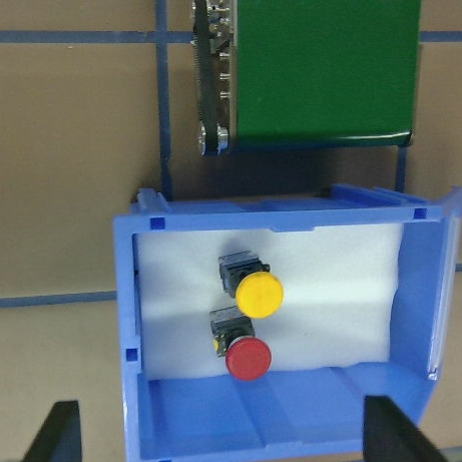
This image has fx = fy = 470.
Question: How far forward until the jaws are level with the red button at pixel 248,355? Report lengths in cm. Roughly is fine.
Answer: 24 cm

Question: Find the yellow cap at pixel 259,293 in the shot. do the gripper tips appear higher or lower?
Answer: Lower

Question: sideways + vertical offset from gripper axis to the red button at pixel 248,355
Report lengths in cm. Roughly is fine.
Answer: Right 4 cm, down 7 cm

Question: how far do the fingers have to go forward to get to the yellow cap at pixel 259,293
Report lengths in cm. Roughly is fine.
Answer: 22 cm

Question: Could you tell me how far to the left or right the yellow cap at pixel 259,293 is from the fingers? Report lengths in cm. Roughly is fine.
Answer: Right 5 cm

